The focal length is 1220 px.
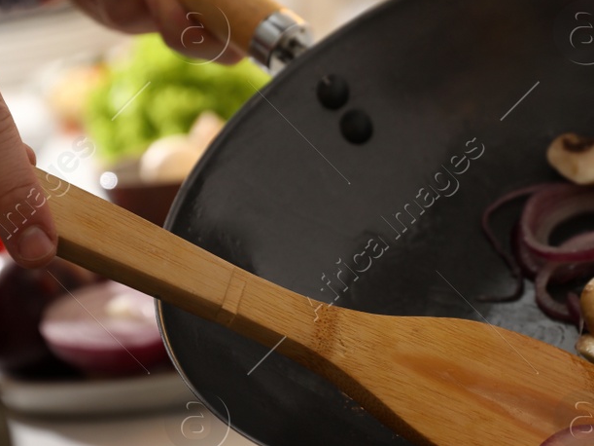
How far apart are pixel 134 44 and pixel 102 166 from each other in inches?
29.9

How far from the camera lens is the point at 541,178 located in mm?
714

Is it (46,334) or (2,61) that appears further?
(2,61)

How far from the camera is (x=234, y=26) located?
0.70m

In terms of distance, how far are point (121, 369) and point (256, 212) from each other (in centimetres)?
29

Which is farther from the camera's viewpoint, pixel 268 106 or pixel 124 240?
pixel 268 106

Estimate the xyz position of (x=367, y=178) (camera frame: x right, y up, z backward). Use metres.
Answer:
(0.04, 0.03, -0.70)

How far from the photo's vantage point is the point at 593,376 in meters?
0.57

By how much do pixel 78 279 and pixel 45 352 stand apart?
0.10 metres

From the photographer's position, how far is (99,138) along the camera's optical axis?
173 cm

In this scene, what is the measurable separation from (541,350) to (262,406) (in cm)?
13

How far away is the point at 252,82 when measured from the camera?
5.67 feet

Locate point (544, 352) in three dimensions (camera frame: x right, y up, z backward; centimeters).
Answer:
(12, -6, -56)

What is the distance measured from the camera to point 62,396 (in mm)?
921

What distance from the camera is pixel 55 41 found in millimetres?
3395

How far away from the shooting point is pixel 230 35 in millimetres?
711

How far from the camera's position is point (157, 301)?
21.8 inches

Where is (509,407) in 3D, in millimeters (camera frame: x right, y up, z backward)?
(96, -83, -542)

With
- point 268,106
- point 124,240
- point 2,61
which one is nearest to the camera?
point 124,240

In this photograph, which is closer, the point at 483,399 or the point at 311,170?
the point at 483,399

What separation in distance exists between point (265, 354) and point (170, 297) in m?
0.11

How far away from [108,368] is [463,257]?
325 mm

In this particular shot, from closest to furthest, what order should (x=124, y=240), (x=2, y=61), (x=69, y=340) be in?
(x=124, y=240) → (x=69, y=340) → (x=2, y=61)
